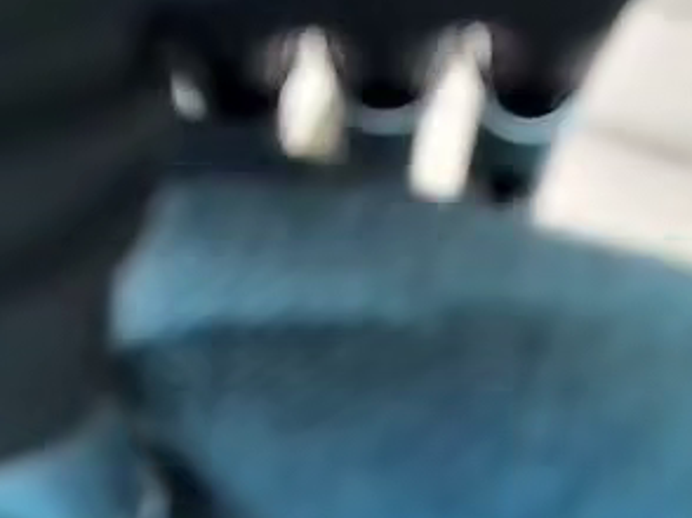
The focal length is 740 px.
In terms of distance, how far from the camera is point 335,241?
103 mm

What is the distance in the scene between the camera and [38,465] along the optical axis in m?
0.076

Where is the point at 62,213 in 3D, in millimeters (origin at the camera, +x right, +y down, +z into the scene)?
(-23, -4, 61)

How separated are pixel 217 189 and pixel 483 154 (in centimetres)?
3.8

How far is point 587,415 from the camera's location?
0.313 ft

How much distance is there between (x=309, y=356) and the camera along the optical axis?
0.317 ft

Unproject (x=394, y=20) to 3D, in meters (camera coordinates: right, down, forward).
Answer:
(0.005, -0.025, 0.084)

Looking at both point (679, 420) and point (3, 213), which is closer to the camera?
point (3, 213)

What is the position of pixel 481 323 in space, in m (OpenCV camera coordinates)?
(0.018, 0.009, 0.100)

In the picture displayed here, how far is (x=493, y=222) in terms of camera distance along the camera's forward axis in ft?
0.346

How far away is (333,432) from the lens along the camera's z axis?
0.094 metres

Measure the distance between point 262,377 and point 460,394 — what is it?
0.086ft

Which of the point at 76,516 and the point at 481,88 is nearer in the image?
the point at 76,516

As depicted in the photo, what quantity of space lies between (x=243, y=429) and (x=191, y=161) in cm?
3.7

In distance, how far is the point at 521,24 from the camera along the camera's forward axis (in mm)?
87

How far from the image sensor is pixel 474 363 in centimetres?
9.8

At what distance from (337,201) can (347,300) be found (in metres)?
0.015

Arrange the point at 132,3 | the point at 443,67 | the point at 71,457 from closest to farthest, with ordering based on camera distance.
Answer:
the point at 132,3 → the point at 71,457 → the point at 443,67

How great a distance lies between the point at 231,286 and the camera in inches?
3.87

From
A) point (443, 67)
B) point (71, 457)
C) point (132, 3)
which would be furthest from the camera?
point (443, 67)

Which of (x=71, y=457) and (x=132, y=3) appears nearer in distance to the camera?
(x=132, y=3)

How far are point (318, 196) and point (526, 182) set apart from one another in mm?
31
